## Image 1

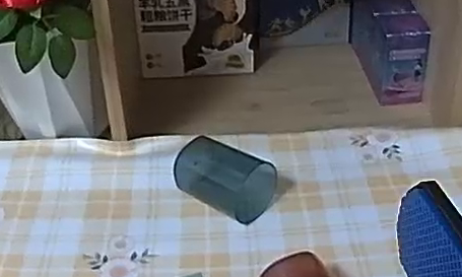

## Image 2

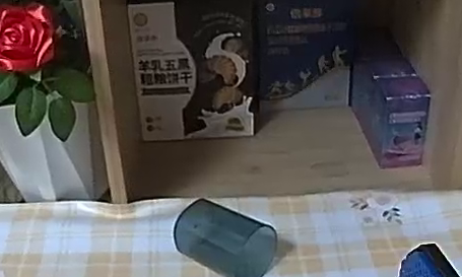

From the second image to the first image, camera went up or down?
down
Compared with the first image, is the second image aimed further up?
yes
